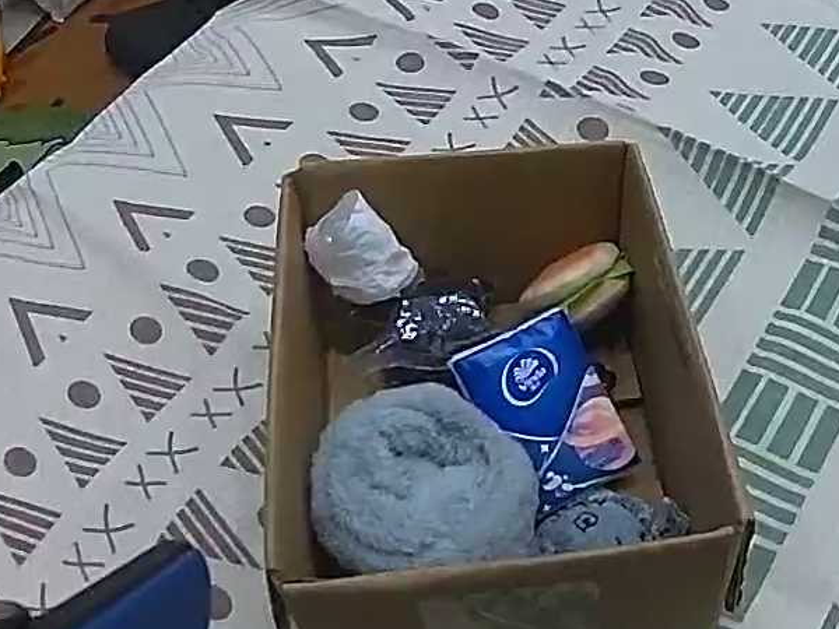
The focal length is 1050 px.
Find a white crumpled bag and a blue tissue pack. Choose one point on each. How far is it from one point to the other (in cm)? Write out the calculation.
White crumpled bag: at (358, 245), depth ≈ 42.2 cm
Blue tissue pack: at (544, 399), depth ≈ 41.0 cm
Offset in the image plane ≈ 9.8 cm
Depth offset = 42.2 - 41.0 = 1.2 cm
Distance = sqrt(offset in the image plane^2 + depth offset^2) = sqrt(9.8^2 + 1.2^2) = 9.9 cm
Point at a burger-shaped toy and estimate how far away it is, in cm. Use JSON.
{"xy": [582, 280], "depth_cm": 44.4}
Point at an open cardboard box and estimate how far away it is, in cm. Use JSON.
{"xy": [677, 336], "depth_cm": 38.7}
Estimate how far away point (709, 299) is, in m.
0.512
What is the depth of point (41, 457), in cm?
43.5
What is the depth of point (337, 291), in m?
0.447
